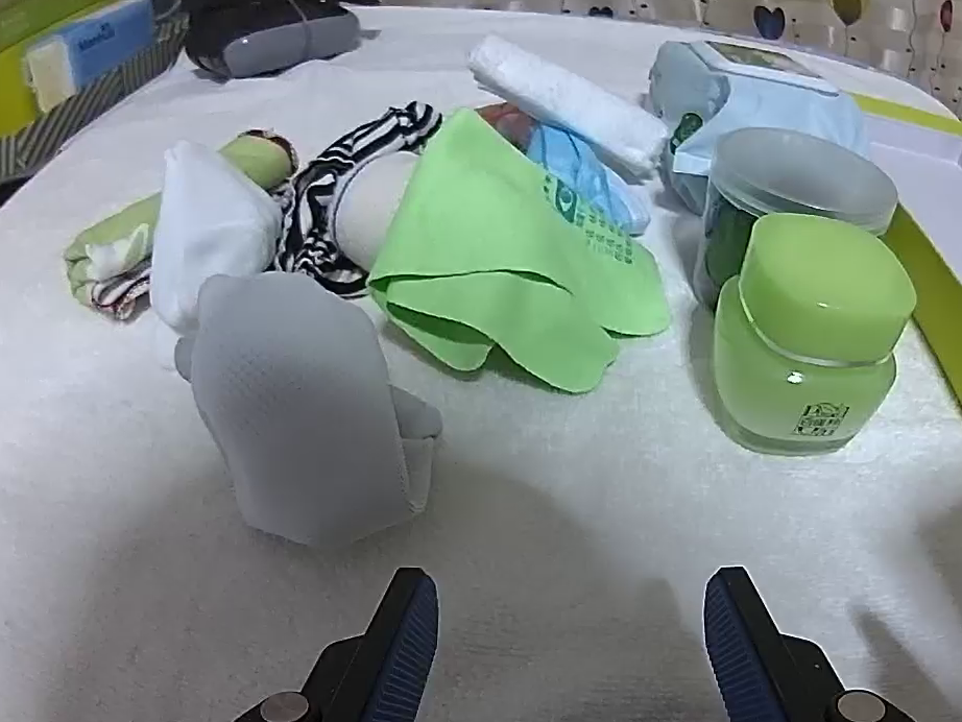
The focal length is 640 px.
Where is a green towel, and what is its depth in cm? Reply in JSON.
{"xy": [495, 254], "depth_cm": 18.6}
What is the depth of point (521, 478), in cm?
17.9
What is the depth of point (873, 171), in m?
0.211
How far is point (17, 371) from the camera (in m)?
0.192
